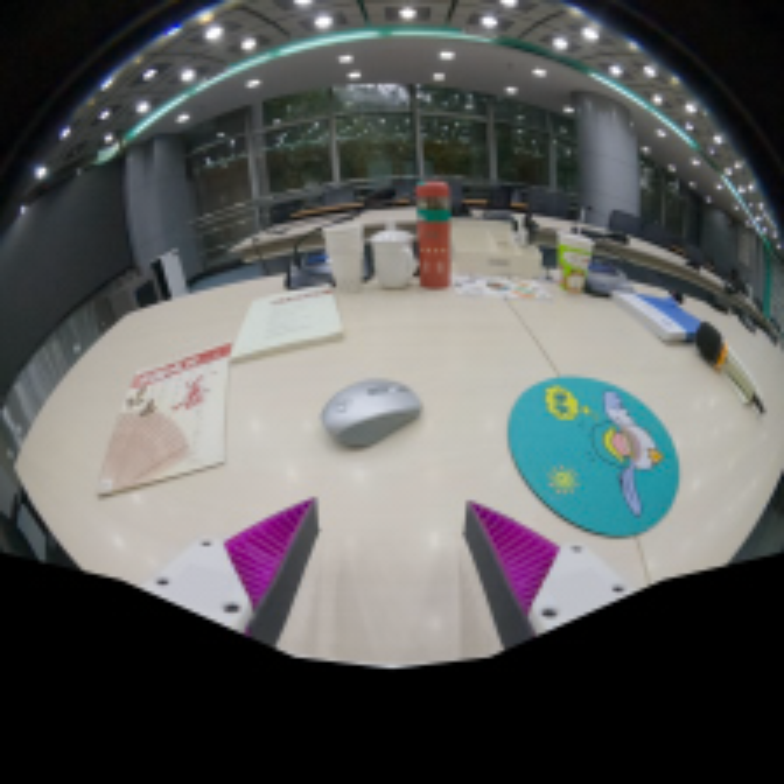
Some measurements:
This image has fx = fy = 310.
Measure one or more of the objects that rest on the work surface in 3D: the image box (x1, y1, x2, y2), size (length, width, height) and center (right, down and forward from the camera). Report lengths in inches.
1. silver computer mouse: [322, 378, 424, 448]; [3.4, 2.0, 1.4]; [-0.8, 0.8, 11.6] in

